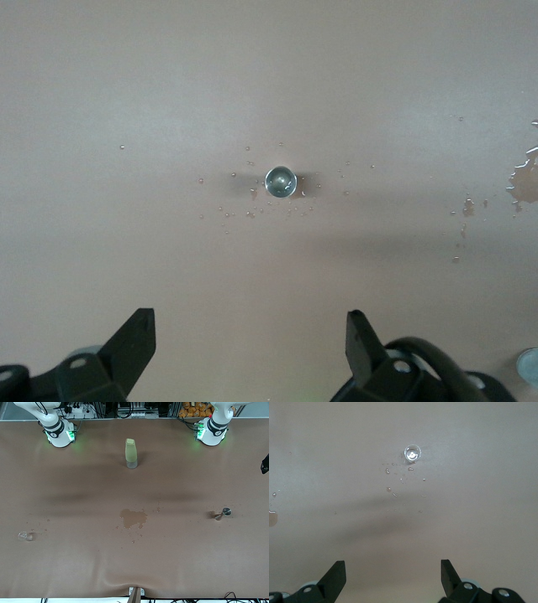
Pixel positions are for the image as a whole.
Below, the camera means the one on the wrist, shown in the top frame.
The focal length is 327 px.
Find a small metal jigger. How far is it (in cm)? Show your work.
Pixel: (280, 181)
Opposite edges: (270, 193), (291, 172)
Apparent span = sqrt((291 - 270)^2 + (193 - 172)^2) = 30 px
Real span: about 5.1 cm
Distance from the camera = focal length * real span / apparent span = 327 * 5.1 / 30 = 55.6 cm
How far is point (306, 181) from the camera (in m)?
0.61
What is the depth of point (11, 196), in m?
0.63
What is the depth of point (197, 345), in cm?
66.5
